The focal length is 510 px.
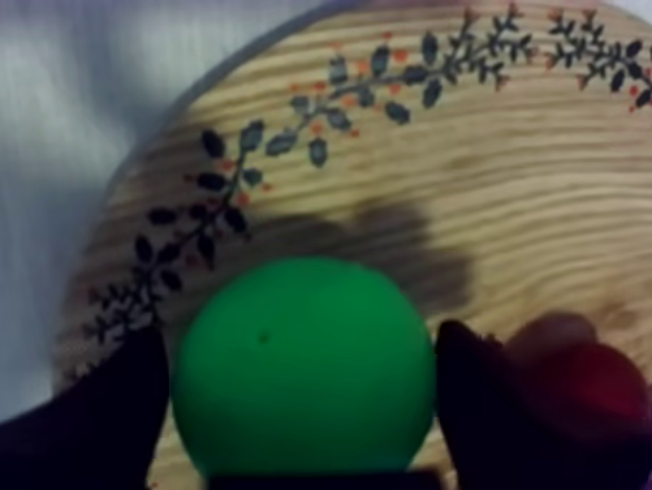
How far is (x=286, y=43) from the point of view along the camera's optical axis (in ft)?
0.415

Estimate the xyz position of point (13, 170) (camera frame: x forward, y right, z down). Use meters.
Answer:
(0.134, -0.097, -0.024)

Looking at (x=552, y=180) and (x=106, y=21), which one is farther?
(x=552, y=180)

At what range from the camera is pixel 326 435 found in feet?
0.333

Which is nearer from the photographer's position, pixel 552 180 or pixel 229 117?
pixel 229 117

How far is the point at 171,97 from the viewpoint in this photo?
13.6 cm

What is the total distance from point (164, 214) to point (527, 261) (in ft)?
0.398

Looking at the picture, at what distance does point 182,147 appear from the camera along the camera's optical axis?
5.12 inches

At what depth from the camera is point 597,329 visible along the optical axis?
183 mm

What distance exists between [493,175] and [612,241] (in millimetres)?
63

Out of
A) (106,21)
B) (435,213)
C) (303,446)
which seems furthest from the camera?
(435,213)

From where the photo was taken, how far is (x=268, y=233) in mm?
144

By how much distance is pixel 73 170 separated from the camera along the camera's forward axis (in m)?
0.138

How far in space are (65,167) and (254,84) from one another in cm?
6.3

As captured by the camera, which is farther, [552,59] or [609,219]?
[609,219]

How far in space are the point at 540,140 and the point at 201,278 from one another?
0.115 m

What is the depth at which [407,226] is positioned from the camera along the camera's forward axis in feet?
0.501

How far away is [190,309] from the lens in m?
0.150

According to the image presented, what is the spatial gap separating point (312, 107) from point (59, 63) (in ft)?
0.251

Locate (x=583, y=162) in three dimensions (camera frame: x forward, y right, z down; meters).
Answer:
(0.155, 0.089, -0.028)

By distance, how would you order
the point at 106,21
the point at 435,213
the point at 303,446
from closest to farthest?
the point at 303,446, the point at 106,21, the point at 435,213

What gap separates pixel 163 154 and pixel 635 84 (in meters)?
0.155

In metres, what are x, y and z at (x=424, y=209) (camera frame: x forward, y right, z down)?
(0.151, 0.030, -0.011)
